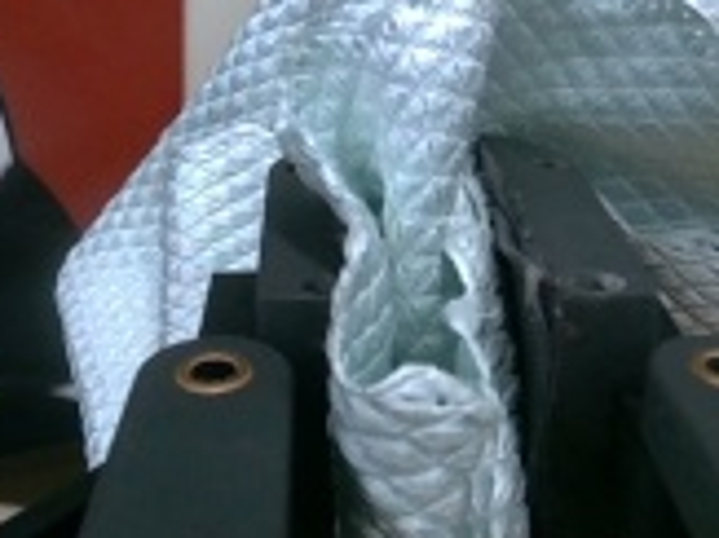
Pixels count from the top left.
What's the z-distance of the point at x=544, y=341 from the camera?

79 mm

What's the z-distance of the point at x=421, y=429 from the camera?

76 mm

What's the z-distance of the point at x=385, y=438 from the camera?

76 mm

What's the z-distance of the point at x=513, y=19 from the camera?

92 mm

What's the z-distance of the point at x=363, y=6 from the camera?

86 mm

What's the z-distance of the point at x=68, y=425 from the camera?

204 mm

